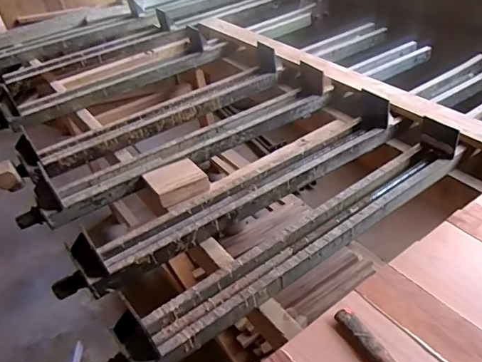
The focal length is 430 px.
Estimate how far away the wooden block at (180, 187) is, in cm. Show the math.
Edges: (150, 197), (203, 171)
Actual size ≈ 17.0 cm
Apparent size = √((203 − 150)² + (197 − 171)²) = 59 px
Distance from the camera = focal length × actual size ÷ apparent size = 430 × 17.0 ÷ 59 = 123.9 cm
